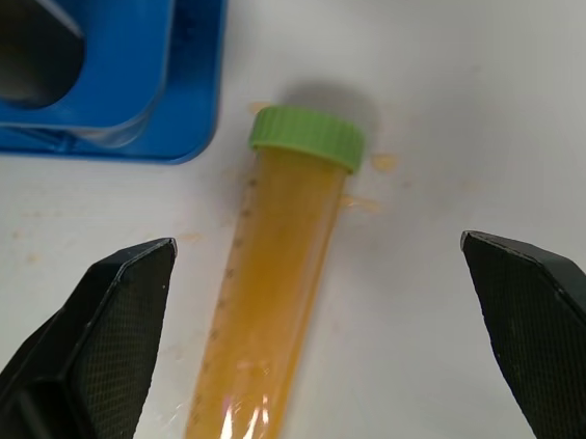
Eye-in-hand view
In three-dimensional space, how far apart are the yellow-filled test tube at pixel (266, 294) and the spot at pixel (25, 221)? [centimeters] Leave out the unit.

10.0

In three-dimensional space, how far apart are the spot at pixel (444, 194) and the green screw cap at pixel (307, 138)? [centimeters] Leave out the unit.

5.6

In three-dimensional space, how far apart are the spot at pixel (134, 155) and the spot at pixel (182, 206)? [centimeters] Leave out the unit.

2.5

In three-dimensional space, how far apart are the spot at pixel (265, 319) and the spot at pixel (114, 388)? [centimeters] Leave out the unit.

6.9

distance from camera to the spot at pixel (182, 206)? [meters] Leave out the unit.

0.151

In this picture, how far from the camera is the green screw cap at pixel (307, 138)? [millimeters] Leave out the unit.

123

